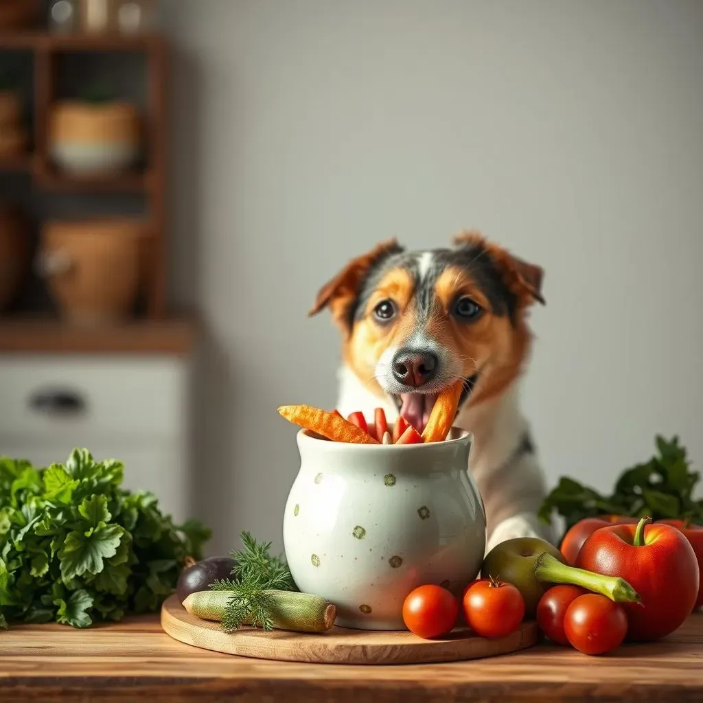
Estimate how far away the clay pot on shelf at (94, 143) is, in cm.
313.5
